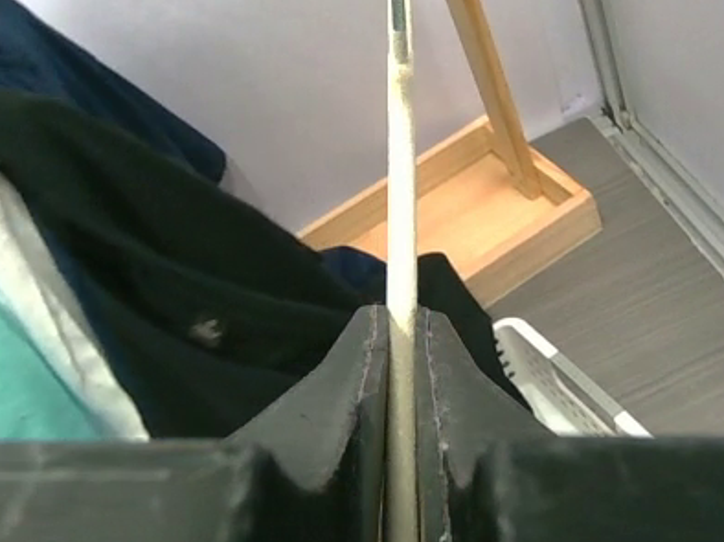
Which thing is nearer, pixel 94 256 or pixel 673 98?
pixel 94 256

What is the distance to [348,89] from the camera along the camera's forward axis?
2.882ft

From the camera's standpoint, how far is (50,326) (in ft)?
1.455

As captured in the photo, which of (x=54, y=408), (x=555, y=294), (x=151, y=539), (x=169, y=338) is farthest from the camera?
(x=555, y=294)

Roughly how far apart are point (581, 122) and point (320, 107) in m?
0.335

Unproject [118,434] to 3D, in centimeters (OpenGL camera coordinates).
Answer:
(-15.2, -10.2, -46.8)

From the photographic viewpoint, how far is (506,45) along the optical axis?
876 mm

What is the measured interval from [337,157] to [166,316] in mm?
629

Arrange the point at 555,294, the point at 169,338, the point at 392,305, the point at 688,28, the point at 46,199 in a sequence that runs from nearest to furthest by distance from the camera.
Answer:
1. the point at 392,305
2. the point at 46,199
3. the point at 169,338
4. the point at 688,28
5. the point at 555,294

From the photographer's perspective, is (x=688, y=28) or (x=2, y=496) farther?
(x=688, y=28)

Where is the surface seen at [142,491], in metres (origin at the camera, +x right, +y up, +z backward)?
(-0.010, -0.010, -0.034)

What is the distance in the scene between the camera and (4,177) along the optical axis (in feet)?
0.948

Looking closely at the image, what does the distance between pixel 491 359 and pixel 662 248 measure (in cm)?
23.9

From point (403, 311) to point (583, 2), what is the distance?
81.4 cm

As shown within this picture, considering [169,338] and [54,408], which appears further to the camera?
[54,408]

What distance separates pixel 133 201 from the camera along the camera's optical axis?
29.9cm

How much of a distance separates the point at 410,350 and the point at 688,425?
1.741 feet

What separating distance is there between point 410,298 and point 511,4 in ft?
2.596

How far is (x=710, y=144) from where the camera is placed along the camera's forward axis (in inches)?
28.50

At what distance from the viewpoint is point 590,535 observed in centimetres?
3.1

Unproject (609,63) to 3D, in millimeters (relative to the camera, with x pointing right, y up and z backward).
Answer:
(315, 265, -889)

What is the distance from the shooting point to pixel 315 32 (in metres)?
0.827

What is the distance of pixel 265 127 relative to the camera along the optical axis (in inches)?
35.21
